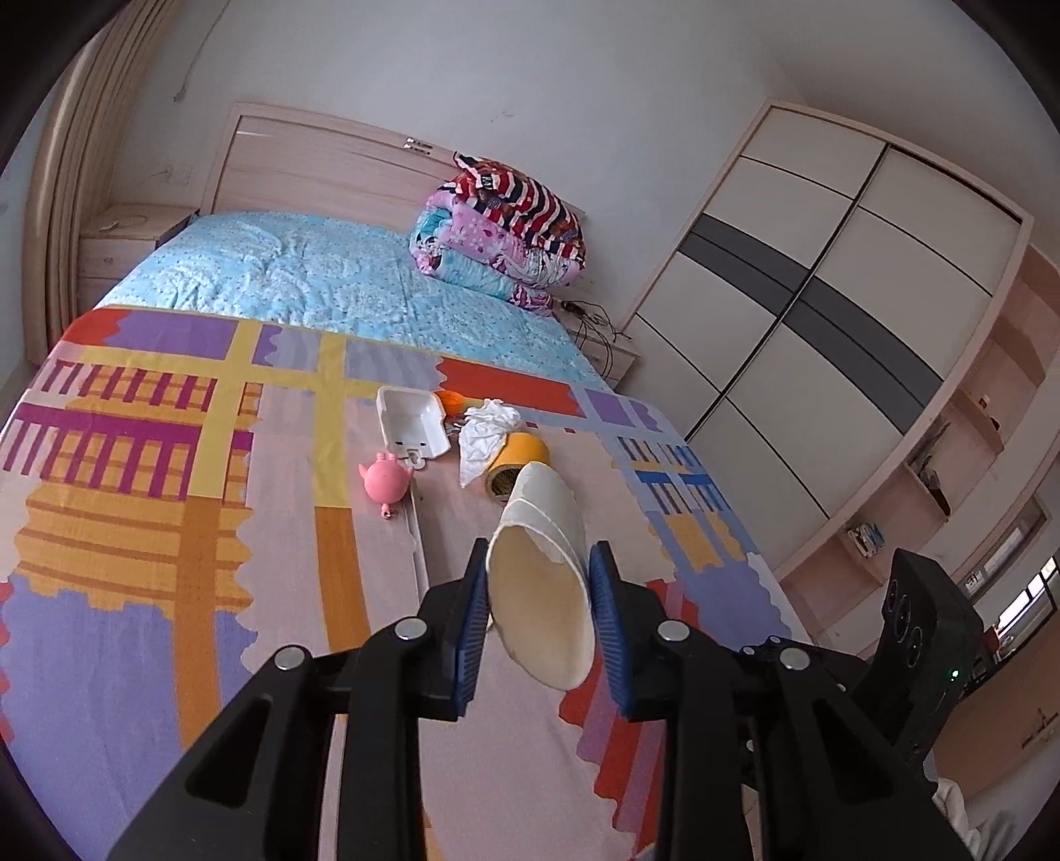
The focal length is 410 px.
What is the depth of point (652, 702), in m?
0.06
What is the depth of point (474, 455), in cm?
29.7
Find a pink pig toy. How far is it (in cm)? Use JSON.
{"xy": [384, 481], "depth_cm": 24.8}
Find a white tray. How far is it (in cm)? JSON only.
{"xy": [411, 424], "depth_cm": 32.1}
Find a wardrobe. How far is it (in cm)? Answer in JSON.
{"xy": [827, 318], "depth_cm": 144.4}
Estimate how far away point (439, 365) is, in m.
0.41
